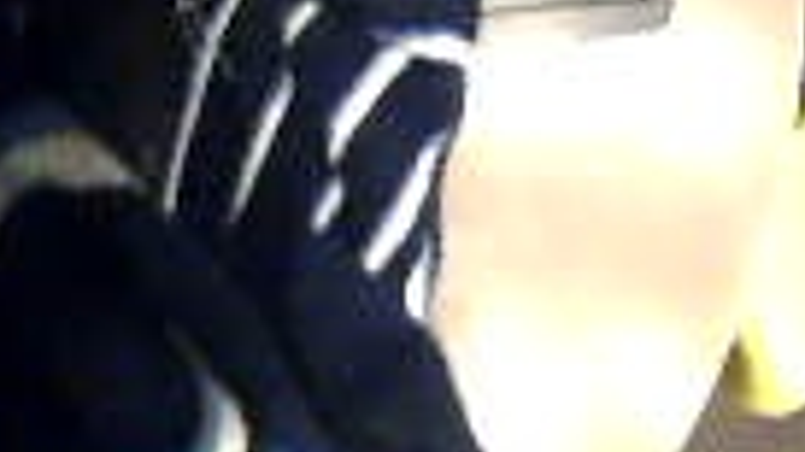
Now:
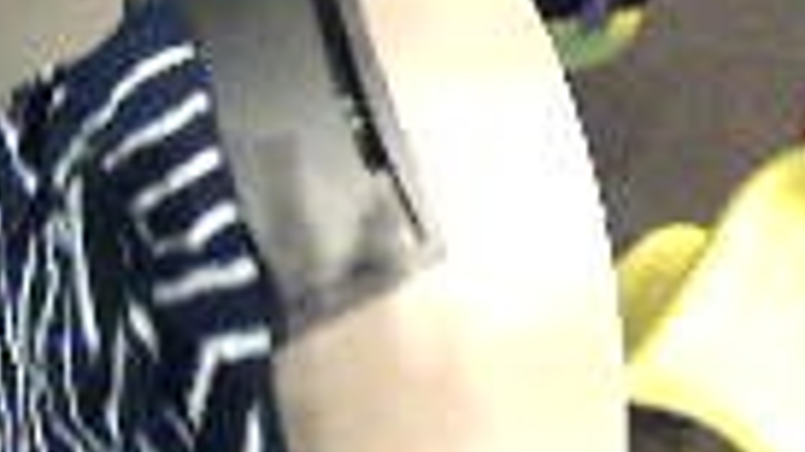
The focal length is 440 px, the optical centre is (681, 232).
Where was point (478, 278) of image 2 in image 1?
[685, 64]
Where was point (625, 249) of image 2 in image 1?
hidden
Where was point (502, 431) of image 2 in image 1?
[656, 231]
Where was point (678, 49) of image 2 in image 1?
out of view
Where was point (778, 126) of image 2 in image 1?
out of view
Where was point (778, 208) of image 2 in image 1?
out of view
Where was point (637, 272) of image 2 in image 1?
hidden
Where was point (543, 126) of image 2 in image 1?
out of view
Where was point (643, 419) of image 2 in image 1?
hidden
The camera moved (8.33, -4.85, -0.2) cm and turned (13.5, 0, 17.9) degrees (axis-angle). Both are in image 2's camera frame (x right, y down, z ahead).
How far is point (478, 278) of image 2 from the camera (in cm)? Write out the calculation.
In image 1: (685, 64)
Lens distortion: too large to triangulate
Depth by eye ≈ 20.1 cm
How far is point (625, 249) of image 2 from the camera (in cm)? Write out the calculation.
In image 1: hidden, so can't triangulate
Depth by eye ≈ 106.4 cm
